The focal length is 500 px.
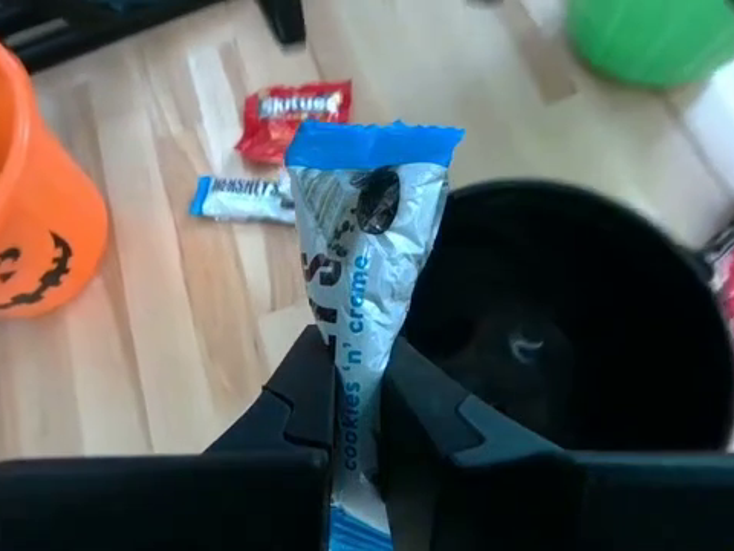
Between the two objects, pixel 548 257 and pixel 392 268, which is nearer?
pixel 392 268

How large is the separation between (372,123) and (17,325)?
0.983ft

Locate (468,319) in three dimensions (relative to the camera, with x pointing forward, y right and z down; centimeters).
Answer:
(31.7, 6.2, 2.7)

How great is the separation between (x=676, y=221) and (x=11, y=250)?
0.394 m

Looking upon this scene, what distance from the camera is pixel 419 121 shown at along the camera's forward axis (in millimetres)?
367

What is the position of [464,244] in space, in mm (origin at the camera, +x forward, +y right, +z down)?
(266, 50, -16)

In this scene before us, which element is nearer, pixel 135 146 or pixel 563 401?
pixel 563 401

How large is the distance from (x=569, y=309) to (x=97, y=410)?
305mm

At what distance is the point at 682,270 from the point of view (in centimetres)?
20.9

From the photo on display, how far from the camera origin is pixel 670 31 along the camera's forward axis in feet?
0.972

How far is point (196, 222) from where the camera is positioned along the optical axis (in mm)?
354

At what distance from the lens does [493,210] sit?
0.238 metres

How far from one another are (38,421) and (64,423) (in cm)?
2.0

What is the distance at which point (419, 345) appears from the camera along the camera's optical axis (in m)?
0.317

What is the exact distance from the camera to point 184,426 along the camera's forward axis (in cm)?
31.0

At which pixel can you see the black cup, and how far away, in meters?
(589, 331), 0.290 meters

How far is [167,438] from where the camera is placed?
30.8 cm

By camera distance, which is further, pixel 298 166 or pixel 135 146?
pixel 135 146
